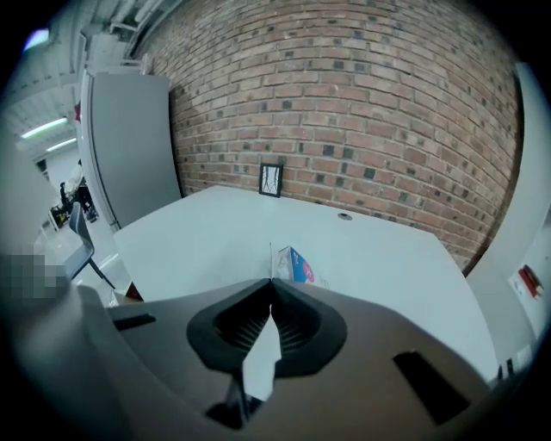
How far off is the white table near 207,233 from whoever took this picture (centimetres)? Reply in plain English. The white table near 207,233 lies at roughly 37.7 cm from the camera.
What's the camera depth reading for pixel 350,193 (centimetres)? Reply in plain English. Pixel 350,193 lies at roughly 51.5 cm from the camera.
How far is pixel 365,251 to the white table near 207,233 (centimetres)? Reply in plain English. Pixel 365,251 and the white table near 207,233 sit about 47.1 cm from each other.
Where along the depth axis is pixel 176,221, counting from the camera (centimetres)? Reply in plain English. The camera is separated from pixel 176,221 by 42.2 cm.
